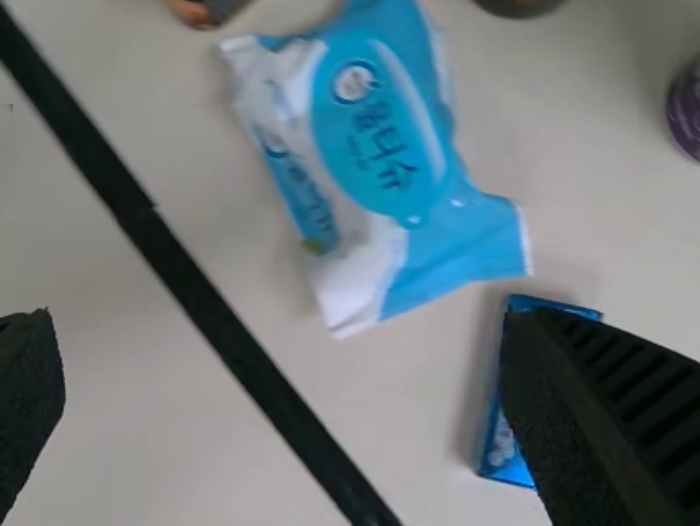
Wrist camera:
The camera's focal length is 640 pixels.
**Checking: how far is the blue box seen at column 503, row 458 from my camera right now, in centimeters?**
Around 26.9 cm.

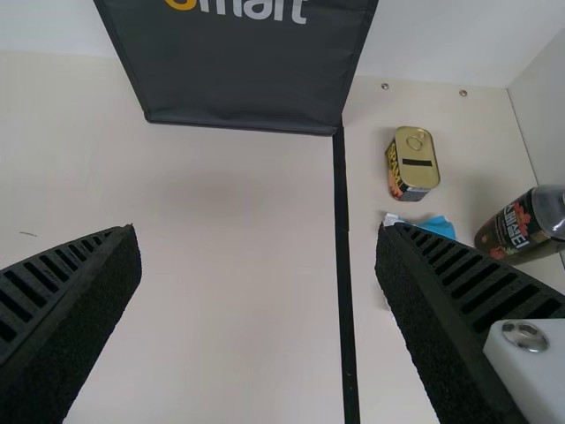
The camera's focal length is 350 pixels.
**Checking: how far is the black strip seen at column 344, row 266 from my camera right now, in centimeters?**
Around 45.3 cm.

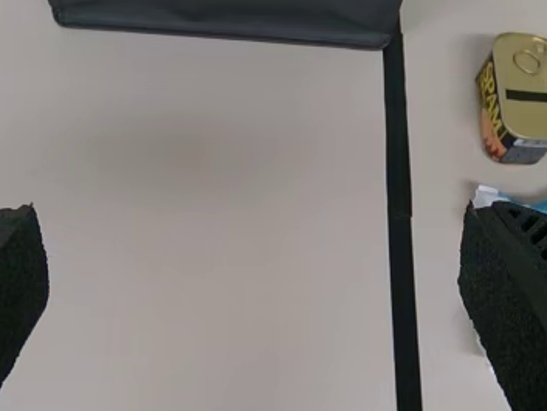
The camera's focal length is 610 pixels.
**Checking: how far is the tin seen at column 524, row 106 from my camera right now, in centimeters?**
Around 46.1 cm.

